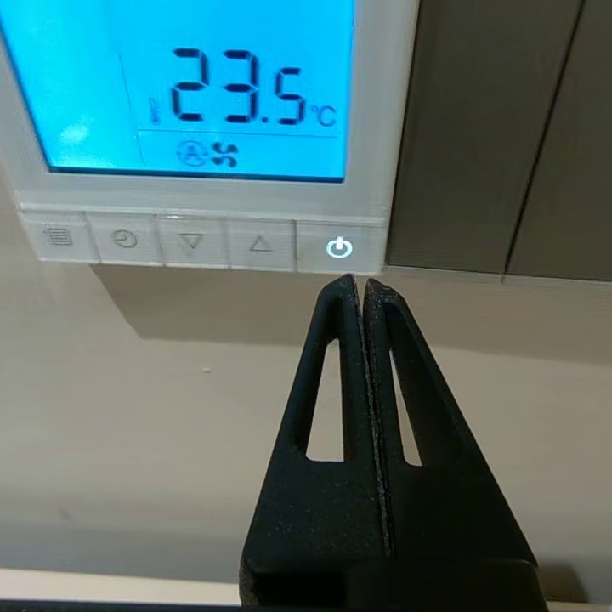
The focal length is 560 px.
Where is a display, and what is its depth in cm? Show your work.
Position in the image: (180, 87)
Edges: (20, 90), (348, 90)
Size in the image = 348 - 20 = 328 px
Real size ≈ 6.5 cm
Distance = focal length · real size / size in the image = 560 · 6.5 / 328 = 11.1 cm
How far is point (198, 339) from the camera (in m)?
0.181
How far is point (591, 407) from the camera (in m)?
0.195
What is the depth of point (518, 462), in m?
0.221
